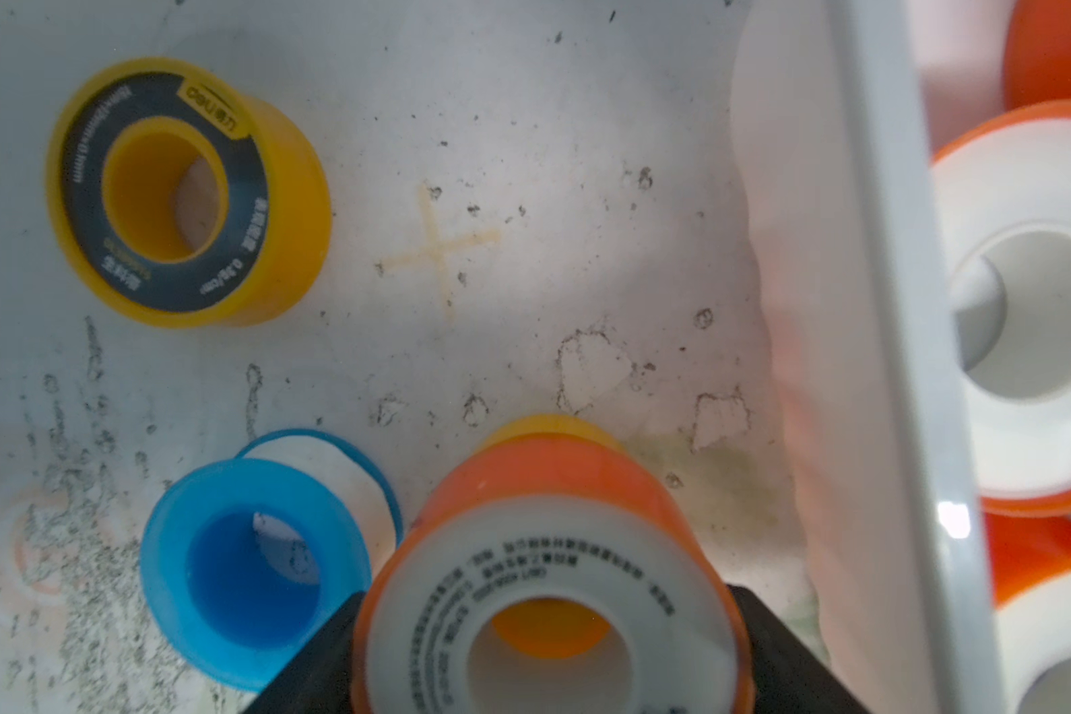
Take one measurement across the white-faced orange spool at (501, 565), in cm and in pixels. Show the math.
Actual span ≈ 4.8 cm
Edges: (386, 565), (710, 565)
Span in pixels = 710 − 386 = 324 px
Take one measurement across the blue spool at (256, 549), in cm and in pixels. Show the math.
Actual span ≈ 5.1 cm
Edges: (166, 636), (323, 486)
Span in pixels = √((323 − 166)² + (636 − 486)²) = 217 px
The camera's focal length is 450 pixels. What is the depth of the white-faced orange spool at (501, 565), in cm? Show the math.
Distance = focal length × actual span ÷ span in pixels = 450 × 4.8 ÷ 324 = 6.7 cm
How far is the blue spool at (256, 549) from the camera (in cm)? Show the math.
Distance = focal length × actual span ÷ span in pixels = 450 × 5.1 ÷ 217 = 10.6 cm
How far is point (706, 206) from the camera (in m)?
0.11
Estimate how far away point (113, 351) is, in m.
0.12
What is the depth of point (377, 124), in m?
0.11
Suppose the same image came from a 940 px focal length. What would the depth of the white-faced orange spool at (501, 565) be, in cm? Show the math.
Distance = focal length × actual span ÷ span in pixels = 940 × 4.8 ÷ 324 = 13.9 cm
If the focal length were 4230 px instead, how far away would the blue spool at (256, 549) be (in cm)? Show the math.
Distance = focal length × actual span ÷ span in pixels = 4230 × 5.1 ÷ 217 = 99.4 cm
